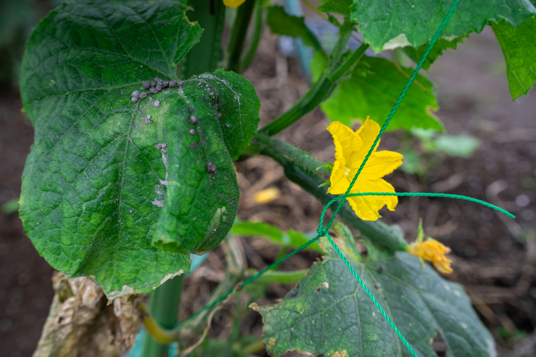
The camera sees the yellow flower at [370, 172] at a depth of 17.7 cm.
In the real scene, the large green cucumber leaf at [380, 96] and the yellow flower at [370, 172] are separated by 12.5 cm, point to point.
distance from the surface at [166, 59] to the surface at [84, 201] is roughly 6.6 cm
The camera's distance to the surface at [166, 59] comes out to 17.8 cm.
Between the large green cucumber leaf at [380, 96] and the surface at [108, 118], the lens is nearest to the surface at [108, 118].
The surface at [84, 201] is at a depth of 16.6 cm.
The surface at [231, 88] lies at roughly 17.1 cm from the camera.
